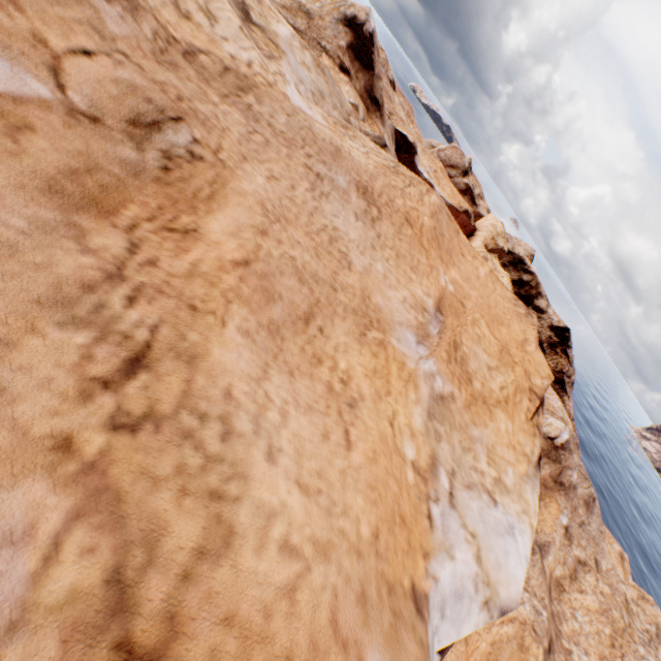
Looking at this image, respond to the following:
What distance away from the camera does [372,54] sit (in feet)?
58.2

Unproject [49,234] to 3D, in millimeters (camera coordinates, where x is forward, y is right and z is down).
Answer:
(3072, -2616, -888)

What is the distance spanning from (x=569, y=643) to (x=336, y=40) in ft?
104

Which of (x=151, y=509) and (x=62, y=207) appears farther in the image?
(x=62, y=207)

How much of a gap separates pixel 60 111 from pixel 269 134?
11.1 feet

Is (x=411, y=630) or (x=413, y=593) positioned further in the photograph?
(x=413, y=593)

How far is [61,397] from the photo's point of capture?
8.29 feet

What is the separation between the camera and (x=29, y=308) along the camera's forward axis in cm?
270

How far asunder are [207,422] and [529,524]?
620cm

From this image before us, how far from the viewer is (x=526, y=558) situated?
17.7ft

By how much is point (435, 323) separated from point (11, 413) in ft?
20.8

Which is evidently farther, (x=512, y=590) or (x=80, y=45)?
(x=512, y=590)

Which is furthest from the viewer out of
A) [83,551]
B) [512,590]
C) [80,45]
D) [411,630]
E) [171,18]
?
[171,18]

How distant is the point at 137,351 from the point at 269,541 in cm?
198

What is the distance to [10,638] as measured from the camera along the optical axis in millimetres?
1814

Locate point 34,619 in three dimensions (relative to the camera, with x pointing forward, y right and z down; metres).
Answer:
(1.88, -1.68, 1.64)

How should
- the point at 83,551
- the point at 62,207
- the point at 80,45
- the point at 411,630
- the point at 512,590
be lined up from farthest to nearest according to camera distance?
the point at 512,590
the point at 80,45
the point at 62,207
the point at 411,630
the point at 83,551

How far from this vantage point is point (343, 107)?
11.7 m

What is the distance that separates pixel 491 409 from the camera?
7066 millimetres

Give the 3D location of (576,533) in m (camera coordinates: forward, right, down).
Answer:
(20.53, 15.30, 12.61)

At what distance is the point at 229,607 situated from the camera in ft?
7.06

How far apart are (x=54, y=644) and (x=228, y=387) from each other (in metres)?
1.89

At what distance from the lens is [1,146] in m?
3.14
